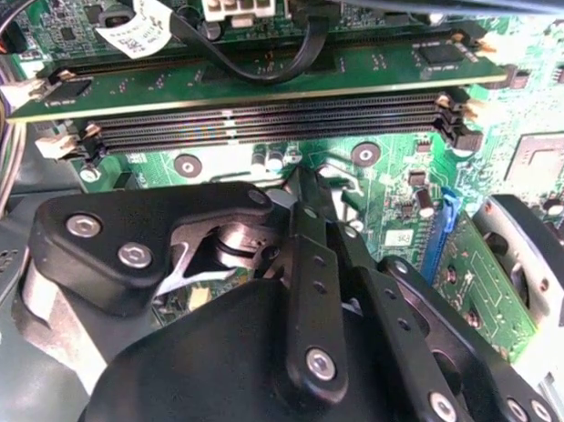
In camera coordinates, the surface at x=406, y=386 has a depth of 2.6 inches.
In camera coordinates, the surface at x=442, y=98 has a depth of 5.0 inches.
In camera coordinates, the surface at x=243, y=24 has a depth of 3.8 inches.
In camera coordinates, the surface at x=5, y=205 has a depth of 6.2 inches.
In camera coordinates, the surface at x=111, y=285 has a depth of 2.6 inches.
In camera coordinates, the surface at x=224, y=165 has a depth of 6.2 inches.
